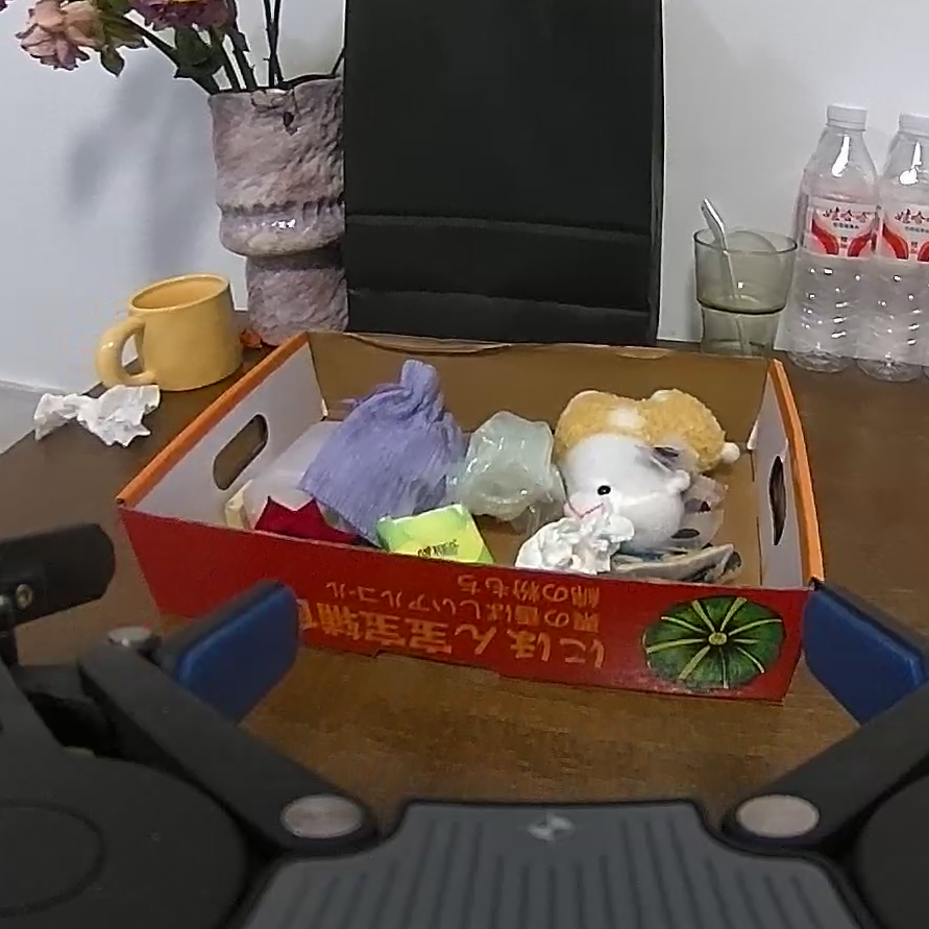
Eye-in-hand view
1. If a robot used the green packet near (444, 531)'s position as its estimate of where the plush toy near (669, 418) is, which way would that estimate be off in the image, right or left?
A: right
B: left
B
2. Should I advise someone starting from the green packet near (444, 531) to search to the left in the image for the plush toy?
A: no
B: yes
A
